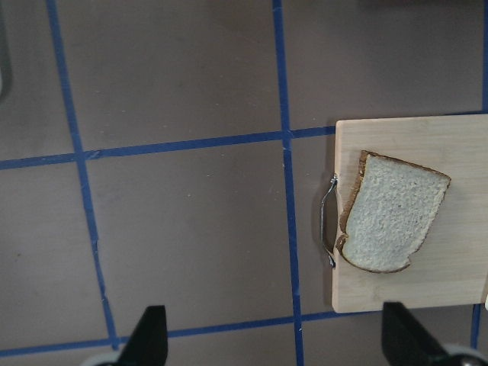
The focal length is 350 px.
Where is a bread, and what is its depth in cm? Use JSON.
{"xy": [397, 196], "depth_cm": 39.8}
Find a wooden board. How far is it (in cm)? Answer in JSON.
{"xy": [446, 274], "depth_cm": 44.0}
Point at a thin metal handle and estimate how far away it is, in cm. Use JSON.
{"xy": [334, 179], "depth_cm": 41.9}
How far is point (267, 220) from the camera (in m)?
0.43
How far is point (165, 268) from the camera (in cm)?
43.8
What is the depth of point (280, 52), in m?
0.39
